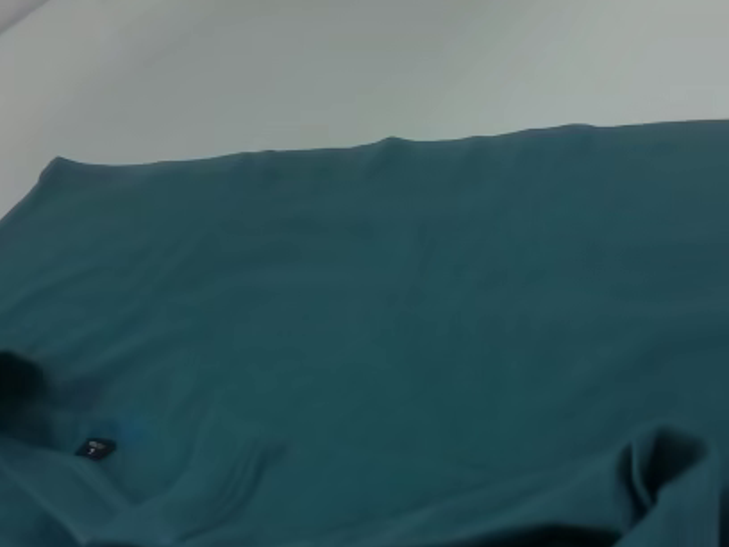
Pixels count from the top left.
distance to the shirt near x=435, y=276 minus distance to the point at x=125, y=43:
-471 mm
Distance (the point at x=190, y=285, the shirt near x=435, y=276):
140 mm
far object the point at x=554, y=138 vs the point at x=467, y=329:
the point at x=554, y=138
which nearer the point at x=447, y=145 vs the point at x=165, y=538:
the point at x=165, y=538
